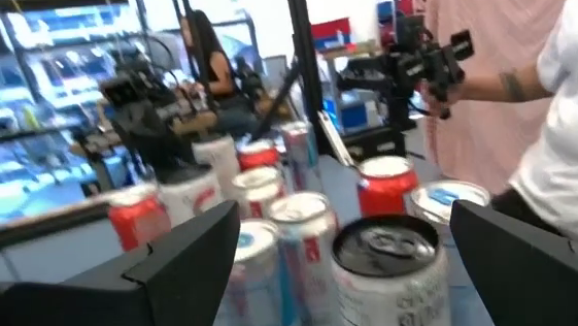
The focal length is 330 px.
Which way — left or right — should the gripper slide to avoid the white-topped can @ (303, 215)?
Right

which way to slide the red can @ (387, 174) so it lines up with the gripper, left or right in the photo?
Left

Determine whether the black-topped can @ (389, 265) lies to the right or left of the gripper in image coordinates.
Right

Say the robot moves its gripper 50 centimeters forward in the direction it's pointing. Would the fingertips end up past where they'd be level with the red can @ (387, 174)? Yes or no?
Yes

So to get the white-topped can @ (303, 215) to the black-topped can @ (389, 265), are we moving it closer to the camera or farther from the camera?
Closer

